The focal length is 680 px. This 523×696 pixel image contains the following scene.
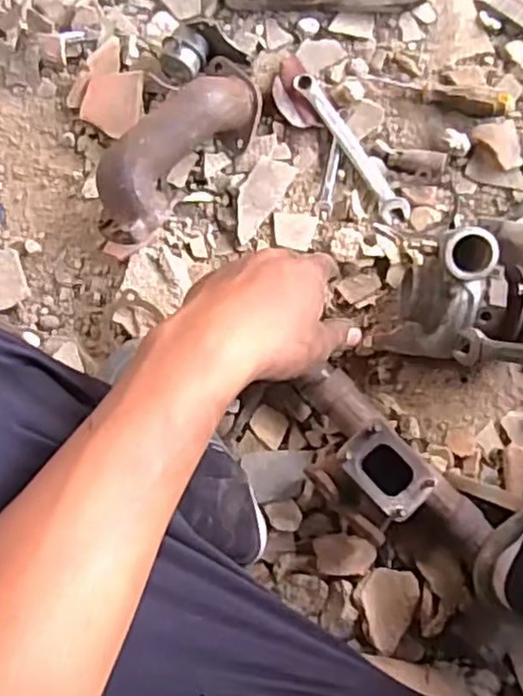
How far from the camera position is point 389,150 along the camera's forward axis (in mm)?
800

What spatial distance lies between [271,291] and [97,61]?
589mm

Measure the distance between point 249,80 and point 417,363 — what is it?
38.3 cm

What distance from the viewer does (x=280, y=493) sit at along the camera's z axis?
0.766 meters

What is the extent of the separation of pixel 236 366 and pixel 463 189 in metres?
0.557

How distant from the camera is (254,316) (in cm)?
36.8

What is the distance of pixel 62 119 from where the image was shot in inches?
33.68

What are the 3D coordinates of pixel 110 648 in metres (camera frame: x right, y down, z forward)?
(-0.068, 0.134, 0.307)

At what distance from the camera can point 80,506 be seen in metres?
0.305

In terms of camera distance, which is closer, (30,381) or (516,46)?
(30,381)

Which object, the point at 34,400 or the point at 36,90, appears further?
the point at 36,90

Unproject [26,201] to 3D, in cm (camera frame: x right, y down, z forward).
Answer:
(-30.2, -18.9, 85.9)

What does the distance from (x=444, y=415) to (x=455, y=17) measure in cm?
46.7

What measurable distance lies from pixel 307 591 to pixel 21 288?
49.9 centimetres

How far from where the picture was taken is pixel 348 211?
2.671 ft

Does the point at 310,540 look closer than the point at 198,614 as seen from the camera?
No

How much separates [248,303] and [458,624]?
53.3 centimetres

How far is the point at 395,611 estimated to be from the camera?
0.758 metres

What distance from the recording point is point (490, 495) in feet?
2.452

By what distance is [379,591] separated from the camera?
755 millimetres

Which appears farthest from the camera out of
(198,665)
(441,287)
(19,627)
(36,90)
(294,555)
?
(36,90)

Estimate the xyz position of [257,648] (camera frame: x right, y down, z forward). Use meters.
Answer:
(-0.002, 0.159, 0.368)

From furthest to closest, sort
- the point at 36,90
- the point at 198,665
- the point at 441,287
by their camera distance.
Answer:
the point at 36,90, the point at 441,287, the point at 198,665
